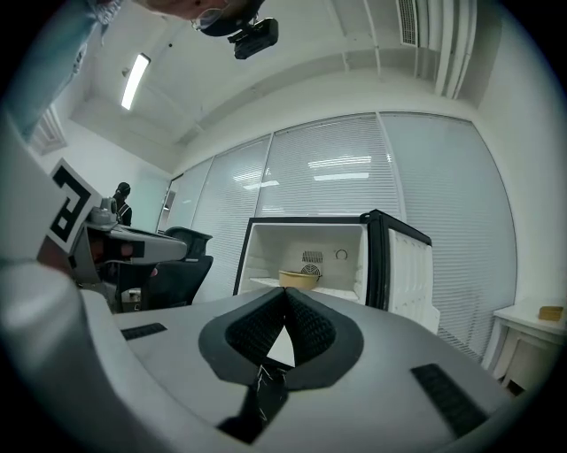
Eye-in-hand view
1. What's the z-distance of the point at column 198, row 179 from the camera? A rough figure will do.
1.9m
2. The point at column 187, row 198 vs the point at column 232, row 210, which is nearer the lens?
the point at column 232, row 210
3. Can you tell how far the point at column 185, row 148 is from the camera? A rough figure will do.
2.8m
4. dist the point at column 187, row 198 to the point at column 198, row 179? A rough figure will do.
0.4m
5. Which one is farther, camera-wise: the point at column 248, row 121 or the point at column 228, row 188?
the point at column 248, row 121
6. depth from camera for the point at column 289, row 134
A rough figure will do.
1.2m
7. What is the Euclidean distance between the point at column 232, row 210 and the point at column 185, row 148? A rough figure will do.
3.2m
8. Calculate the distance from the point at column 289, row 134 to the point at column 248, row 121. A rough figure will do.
0.9m
